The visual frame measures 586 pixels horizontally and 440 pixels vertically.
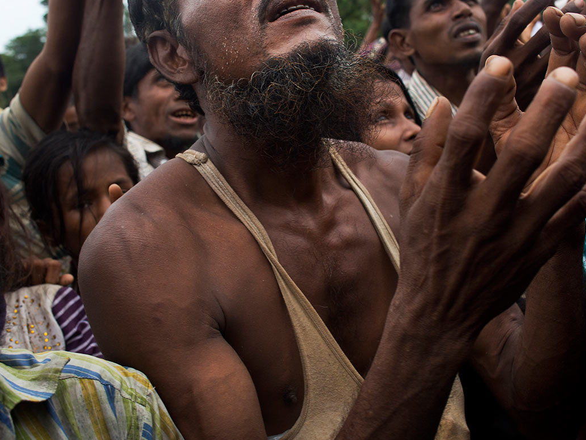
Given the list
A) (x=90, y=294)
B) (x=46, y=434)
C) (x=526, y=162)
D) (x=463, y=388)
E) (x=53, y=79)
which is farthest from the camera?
(x=53, y=79)

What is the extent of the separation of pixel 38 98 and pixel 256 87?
168cm

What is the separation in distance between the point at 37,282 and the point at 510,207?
2.13m

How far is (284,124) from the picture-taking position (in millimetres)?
2097

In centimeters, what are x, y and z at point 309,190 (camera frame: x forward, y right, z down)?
(217, 6, -11)

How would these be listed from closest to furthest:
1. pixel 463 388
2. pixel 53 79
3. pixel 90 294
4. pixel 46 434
pixel 46 434 < pixel 90 294 < pixel 463 388 < pixel 53 79

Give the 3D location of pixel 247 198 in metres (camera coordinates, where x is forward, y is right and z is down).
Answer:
(2.08, -0.15, -0.07)

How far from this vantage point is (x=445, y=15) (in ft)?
15.3

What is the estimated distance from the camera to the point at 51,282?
263 centimetres

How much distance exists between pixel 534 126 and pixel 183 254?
104 cm

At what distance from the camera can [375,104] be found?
255 cm

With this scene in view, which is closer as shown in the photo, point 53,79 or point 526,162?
point 526,162

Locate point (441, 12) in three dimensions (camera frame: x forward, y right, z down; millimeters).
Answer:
(4703, 1152, -1608)

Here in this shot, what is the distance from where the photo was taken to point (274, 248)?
77.2 inches

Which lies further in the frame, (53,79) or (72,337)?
(53,79)

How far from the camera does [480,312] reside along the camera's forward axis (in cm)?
132

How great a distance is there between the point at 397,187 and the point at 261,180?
555 millimetres

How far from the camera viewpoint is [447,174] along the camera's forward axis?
1.16 m

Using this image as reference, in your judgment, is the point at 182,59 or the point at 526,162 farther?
the point at 182,59

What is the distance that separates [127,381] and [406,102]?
2666 millimetres

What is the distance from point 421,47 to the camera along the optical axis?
478 cm

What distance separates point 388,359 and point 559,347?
1.91 feet

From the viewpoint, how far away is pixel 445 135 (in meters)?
1.24
